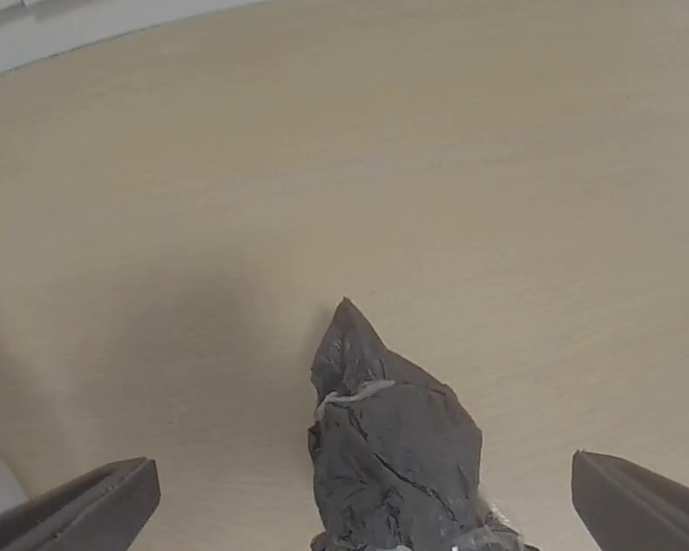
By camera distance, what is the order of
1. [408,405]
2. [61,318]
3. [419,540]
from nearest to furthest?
[419,540] → [408,405] → [61,318]

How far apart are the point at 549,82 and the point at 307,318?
321mm

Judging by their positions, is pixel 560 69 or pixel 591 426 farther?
pixel 560 69

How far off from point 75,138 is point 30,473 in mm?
308

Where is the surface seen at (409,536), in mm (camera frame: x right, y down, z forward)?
(23, 95, 152)

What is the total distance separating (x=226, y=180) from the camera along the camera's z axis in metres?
0.363

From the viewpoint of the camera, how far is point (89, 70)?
1.466ft

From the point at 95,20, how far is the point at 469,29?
1.401 ft

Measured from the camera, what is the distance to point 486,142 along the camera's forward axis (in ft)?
1.192

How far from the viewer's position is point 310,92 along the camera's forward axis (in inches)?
15.76

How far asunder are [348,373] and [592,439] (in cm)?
17.3

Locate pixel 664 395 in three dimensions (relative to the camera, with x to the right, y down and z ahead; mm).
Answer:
(219, 86, 268)

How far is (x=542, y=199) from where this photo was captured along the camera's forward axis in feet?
1.107

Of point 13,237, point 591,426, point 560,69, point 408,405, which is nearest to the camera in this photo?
point 408,405

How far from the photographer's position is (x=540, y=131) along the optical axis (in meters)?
0.366

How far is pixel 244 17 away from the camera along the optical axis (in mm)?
460

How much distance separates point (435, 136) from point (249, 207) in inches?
6.59

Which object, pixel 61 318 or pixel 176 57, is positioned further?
pixel 176 57

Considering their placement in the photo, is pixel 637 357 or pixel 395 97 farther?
pixel 395 97

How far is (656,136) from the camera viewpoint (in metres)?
0.359

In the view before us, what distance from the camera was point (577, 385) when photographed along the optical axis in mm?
277

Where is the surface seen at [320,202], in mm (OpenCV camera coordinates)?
(-18, -56, 348)

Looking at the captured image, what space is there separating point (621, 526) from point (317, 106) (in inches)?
15.15
